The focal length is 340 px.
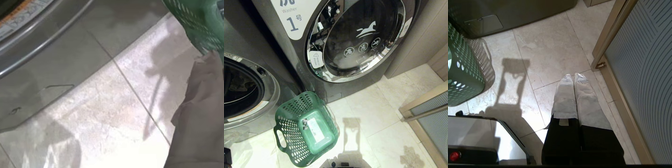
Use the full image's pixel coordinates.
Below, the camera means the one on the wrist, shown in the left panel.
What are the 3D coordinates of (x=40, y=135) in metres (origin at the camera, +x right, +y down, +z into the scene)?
(-0.155, 0.115, 0.824)

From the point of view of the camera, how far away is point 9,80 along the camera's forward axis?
52.8 cm

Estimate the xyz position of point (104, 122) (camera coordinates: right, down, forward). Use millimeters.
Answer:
(-14, 84, 776)

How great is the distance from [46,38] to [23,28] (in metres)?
0.031

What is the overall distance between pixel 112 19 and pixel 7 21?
169mm

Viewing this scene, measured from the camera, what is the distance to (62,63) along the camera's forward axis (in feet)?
1.950

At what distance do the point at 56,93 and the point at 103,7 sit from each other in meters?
0.282

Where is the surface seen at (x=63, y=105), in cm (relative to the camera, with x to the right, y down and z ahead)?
(-10.2, 4.7, 80.0)

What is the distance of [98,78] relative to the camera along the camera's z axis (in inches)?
30.45

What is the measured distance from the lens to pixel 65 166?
812 mm

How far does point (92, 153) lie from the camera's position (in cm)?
78.9

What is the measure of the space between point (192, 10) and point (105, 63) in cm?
24.5

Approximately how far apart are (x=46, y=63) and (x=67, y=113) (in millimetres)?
265

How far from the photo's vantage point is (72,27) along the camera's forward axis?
489 millimetres

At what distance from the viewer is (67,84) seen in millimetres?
722

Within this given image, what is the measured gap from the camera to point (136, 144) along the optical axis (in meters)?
0.755

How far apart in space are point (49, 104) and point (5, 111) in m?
0.154

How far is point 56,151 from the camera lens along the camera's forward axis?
81.5 cm
